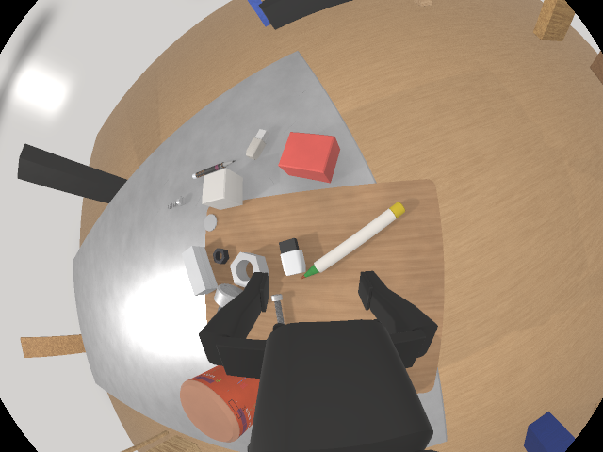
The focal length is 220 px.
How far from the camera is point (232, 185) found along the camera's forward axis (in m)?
0.257

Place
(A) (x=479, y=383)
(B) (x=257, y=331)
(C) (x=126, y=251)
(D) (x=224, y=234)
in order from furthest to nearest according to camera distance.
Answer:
1. (A) (x=479, y=383)
2. (C) (x=126, y=251)
3. (D) (x=224, y=234)
4. (B) (x=257, y=331)

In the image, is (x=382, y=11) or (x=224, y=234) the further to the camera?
(x=382, y=11)

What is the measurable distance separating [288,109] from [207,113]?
17.9 cm

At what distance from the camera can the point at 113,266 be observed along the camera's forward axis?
411 mm

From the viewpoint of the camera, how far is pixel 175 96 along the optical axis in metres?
1.779

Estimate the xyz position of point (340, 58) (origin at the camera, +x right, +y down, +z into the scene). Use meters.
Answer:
(0.259, -1.109, 1.118)

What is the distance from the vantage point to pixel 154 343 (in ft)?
1.028

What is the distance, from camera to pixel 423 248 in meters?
0.193

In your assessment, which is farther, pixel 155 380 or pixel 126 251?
pixel 126 251

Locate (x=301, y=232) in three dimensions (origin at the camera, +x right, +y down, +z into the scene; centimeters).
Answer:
(0.1, 0.7, 24.1)

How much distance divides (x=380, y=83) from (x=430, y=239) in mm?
1206

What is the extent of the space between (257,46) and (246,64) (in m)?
0.257

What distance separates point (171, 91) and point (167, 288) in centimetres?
263.2

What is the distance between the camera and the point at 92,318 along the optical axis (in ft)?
1.560

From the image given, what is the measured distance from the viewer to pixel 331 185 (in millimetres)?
238

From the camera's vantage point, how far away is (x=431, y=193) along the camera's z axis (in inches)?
7.75
